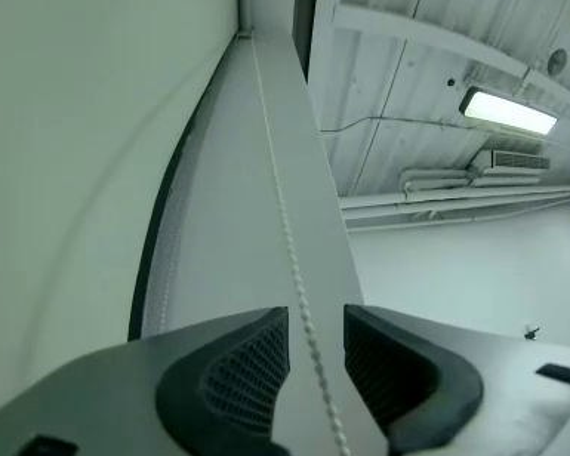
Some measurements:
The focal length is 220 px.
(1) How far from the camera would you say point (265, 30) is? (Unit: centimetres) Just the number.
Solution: 70
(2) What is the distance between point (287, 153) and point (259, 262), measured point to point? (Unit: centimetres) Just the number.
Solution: 18
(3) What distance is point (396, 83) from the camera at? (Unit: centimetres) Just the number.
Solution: 123
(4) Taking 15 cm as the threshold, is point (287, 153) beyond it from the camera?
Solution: Yes.
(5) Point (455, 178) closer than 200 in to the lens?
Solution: Yes.
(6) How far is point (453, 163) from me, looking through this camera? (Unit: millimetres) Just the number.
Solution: 1903
